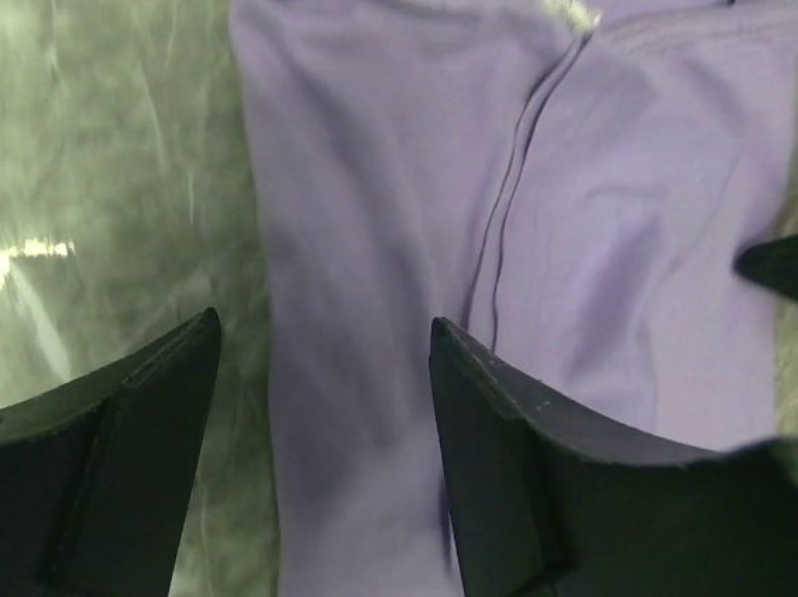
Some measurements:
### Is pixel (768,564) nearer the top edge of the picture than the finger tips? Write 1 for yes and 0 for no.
0

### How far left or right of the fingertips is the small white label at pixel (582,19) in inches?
3.5 to the right

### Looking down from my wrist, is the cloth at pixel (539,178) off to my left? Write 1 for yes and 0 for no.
0

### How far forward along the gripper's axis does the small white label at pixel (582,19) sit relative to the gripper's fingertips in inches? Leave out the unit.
4.4

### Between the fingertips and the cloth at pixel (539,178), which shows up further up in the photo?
the cloth at pixel (539,178)

